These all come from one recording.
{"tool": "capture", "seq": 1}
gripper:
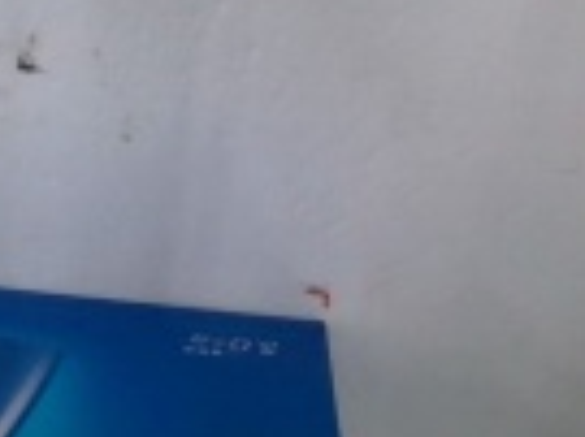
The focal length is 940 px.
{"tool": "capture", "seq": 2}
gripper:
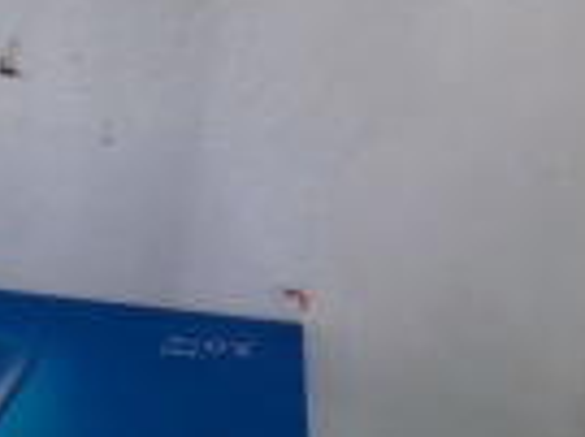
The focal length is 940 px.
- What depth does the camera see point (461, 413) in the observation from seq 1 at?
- 377 millimetres
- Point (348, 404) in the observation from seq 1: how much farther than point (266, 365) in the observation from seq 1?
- 54 millimetres
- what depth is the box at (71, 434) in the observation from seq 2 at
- 271 millimetres
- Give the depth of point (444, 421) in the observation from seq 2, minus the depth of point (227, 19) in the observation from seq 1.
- 55 millimetres
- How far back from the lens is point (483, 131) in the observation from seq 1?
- 342 millimetres
